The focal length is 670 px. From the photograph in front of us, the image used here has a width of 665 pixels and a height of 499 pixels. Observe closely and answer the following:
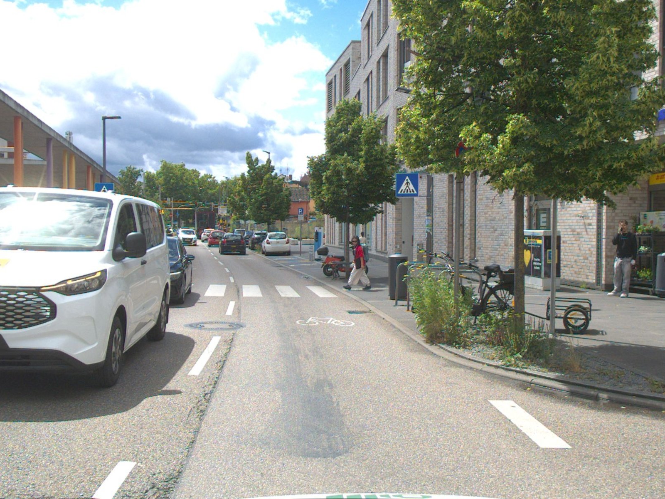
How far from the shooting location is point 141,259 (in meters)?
7.74

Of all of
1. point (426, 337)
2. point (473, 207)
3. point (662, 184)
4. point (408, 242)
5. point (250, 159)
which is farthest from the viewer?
point (250, 159)

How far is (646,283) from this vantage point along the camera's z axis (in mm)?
17430

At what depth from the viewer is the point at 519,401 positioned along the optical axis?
647 centimetres

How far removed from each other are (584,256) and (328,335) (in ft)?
35.7

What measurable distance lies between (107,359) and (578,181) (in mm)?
5524

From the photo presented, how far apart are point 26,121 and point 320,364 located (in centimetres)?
2549

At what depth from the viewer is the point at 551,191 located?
26.2ft

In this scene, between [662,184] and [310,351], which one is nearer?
[310,351]

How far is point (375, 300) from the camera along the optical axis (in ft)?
52.8

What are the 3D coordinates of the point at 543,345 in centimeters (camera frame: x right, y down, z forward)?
(267, 115, 844)

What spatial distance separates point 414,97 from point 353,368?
4.09 m

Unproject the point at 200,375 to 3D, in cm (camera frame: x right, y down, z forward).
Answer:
(-146, 133, 750)

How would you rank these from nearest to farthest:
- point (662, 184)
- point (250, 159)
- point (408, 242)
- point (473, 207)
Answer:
point (662, 184)
point (473, 207)
point (408, 242)
point (250, 159)

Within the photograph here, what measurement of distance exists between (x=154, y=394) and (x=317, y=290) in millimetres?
13160

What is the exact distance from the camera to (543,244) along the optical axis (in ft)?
59.5

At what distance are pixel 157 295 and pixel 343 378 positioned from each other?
3.06 meters

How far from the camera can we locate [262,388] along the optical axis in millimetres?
6813

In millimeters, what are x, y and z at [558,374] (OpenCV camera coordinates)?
(2528, 1330, 7462)

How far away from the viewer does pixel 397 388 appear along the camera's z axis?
7.01 metres

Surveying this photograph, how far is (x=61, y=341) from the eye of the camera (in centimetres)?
597

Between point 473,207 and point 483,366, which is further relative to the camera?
point 473,207

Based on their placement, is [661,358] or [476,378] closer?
[476,378]
